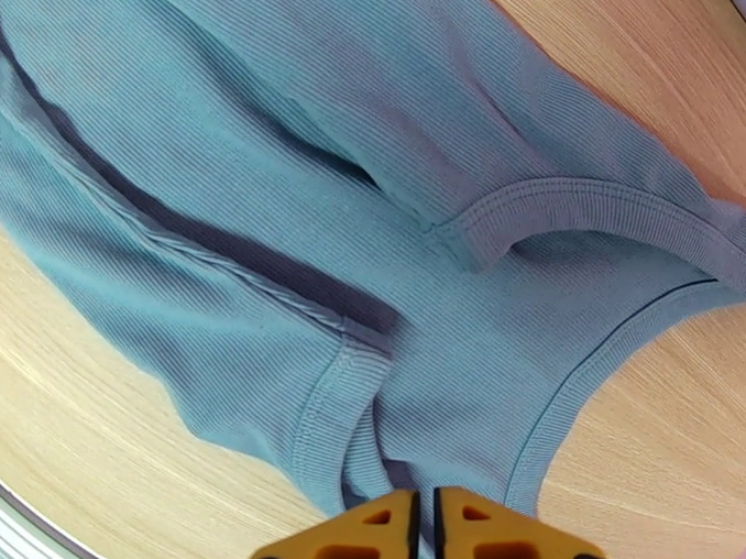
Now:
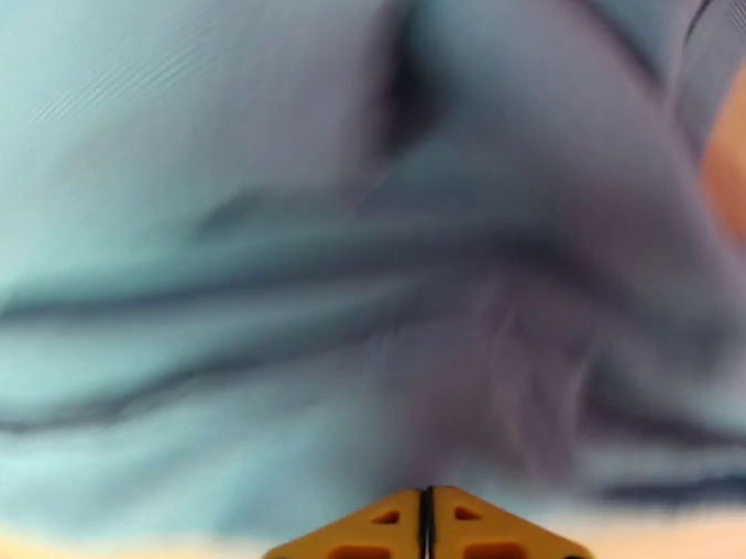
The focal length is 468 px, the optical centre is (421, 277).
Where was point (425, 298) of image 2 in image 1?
[602, 237]
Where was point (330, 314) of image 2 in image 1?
[560, 232]
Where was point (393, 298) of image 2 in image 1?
[589, 233]
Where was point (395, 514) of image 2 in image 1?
on the gripper
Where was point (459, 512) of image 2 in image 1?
on the gripper
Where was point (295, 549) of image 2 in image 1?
on the gripper
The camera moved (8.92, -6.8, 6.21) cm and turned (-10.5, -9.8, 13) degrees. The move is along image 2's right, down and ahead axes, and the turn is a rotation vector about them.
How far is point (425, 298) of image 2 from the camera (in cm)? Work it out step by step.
Match in image 1: (602, 237)
Lens distortion: too large to triangulate
Depth by eye ~ 8.9 cm
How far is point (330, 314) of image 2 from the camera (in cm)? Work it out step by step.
Match in image 1: (560, 232)
Lens distortion: small
Without the rotation = (560, 232) rotated by (10.5, 9.8, -13) degrees = (635, 93)
Parallax in x = 635 - 330 = 305 px
Pixels from centre = 635 - 421 = 214 px
Depth = (focal length * move right - pixels from centre * move ahead) / parallax = (468 * 8.92 - 214 * 6.21) / 305 = (4174.56 - 1328.94) / 305 = 2845.62 / 305 = 9.3 cm
